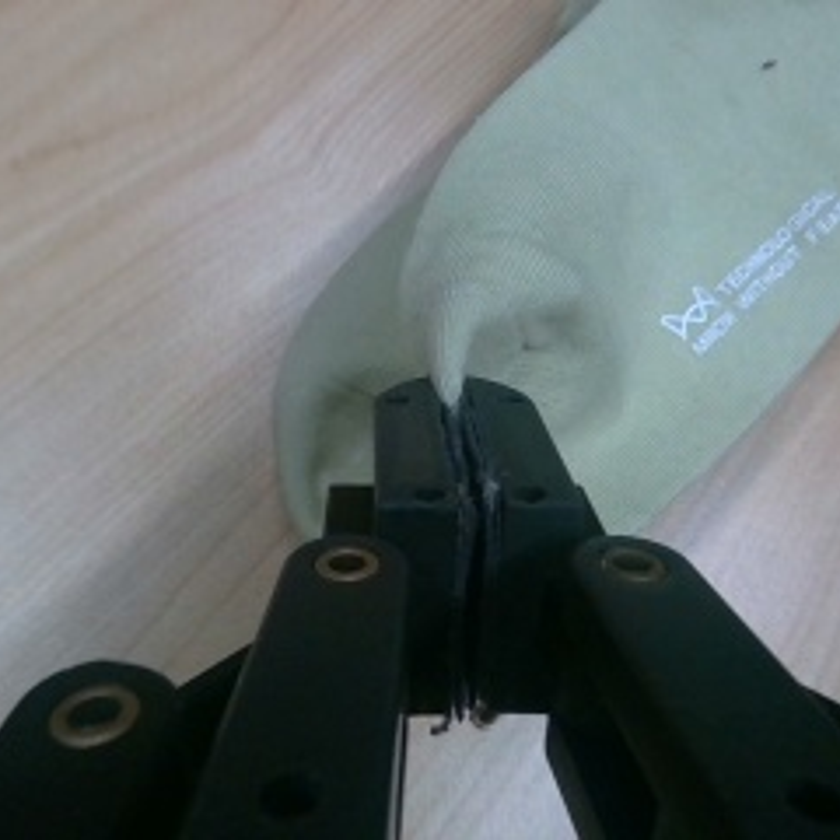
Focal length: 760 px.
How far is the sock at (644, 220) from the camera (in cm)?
14.6
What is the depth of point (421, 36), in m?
0.21
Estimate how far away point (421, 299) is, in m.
0.12
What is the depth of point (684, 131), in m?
0.15
